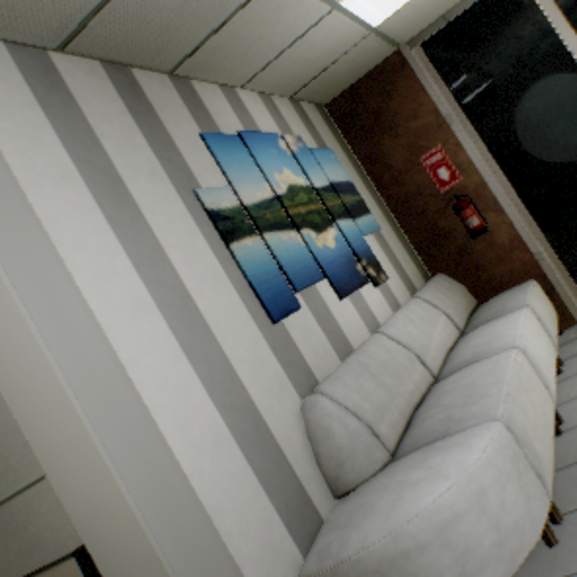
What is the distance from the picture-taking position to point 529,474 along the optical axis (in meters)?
2.87

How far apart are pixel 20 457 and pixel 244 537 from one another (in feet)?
3.01

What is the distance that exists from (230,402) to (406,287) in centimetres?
325

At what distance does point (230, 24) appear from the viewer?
3890 millimetres

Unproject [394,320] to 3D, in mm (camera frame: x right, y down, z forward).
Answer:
(801, 232, 4723)

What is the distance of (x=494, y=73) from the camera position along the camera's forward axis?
6.17 meters

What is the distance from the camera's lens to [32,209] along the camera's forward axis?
8.02 feet

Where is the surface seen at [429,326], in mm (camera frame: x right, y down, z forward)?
(1115, 289, 4945)

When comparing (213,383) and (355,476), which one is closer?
(213,383)

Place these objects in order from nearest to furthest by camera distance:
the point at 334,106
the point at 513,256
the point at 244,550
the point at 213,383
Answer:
1. the point at 244,550
2. the point at 213,383
3. the point at 513,256
4. the point at 334,106

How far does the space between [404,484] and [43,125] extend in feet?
7.41

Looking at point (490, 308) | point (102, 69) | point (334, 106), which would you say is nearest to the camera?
point (102, 69)

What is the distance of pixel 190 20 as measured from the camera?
3578 mm

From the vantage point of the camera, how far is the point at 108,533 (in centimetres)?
221

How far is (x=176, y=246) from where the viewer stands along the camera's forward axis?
124 inches

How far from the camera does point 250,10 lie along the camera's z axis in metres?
3.86

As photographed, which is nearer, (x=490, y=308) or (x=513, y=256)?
(x=490, y=308)

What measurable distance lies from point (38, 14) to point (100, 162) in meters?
0.72

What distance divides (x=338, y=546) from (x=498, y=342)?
2260mm

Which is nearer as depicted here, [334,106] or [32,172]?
[32,172]

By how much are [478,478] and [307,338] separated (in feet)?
4.60

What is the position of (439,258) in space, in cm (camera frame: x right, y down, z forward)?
(159, -33, 658)

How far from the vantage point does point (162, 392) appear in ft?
8.41
